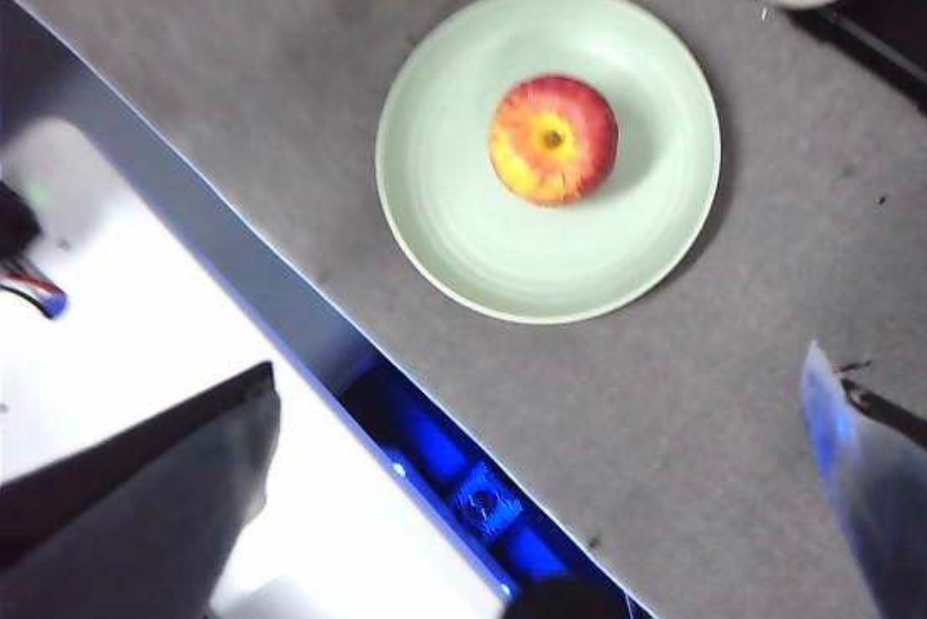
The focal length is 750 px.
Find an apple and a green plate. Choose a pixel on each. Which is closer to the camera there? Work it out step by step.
Apple: pixel (554, 140), depth ≈ 39.2 cm
Green plate: pixel (527, 264), depth ≈ 43.8 cm
Depths: 39.2 < 43.8
Closer to the camera: apple
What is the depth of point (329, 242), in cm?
45.9
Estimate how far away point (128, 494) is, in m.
0.087
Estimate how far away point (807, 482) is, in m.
0.405
